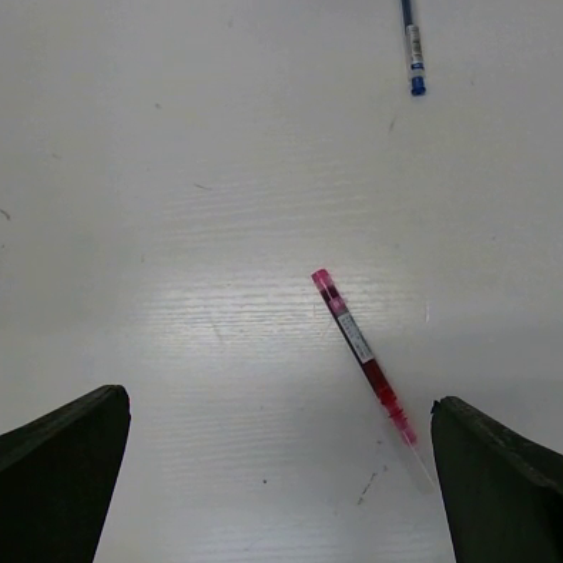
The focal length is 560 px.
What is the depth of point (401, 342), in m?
0.320
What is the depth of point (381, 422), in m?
0.321
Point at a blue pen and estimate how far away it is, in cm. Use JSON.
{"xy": [411, 32], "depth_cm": 31.7}
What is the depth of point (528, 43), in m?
0.312
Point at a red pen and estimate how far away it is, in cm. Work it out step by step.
Position in the image: (322, 281)
Opposite edges: (317, 271), (415, 449)
Size in pixels = √((415 - 317)² + (449 - 271)²) = 203 px
Real size ≈ 11.6 cm
Distance from the camera = focal length × real size / size in pixels = 560 × 11.6 / 203 = 32.0 cm
